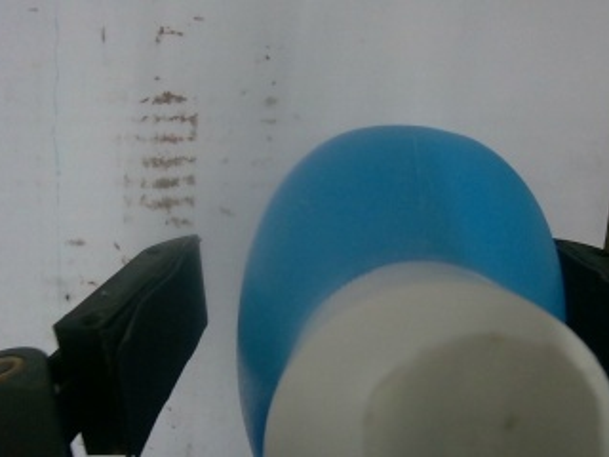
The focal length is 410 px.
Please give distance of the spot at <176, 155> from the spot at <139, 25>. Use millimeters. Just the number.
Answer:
70
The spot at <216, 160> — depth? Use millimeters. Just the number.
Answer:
226
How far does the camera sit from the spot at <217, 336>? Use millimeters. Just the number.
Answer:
235
